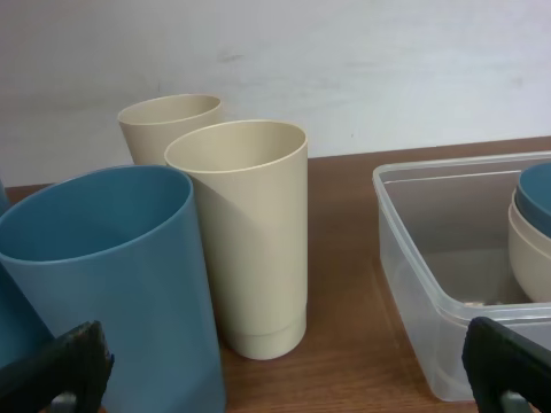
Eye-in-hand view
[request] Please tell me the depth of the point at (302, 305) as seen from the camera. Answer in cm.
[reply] Maybe 29.1 cm.
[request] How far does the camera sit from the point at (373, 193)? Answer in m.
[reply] It's 0.507 m away.
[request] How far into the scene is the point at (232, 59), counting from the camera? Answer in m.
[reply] I'd estimate 0.571 m.
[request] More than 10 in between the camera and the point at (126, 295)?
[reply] no
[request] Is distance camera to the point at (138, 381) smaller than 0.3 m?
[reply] yes
